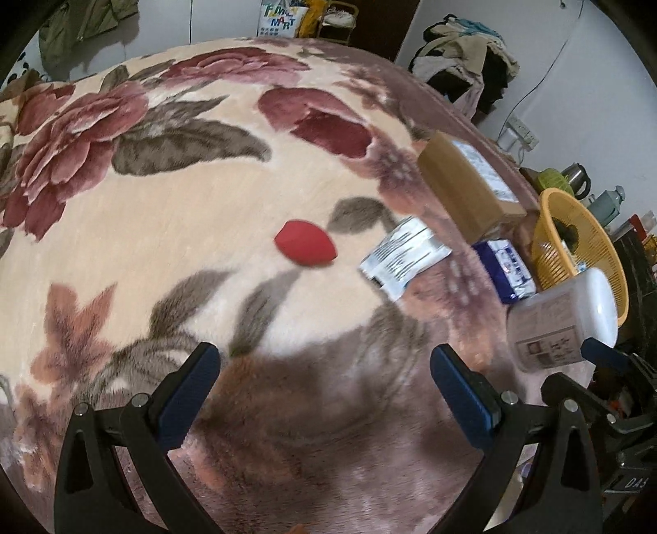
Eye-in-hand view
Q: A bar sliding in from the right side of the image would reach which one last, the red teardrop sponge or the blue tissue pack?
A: the red teardrop sponge
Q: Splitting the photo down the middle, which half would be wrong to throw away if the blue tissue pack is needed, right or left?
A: right
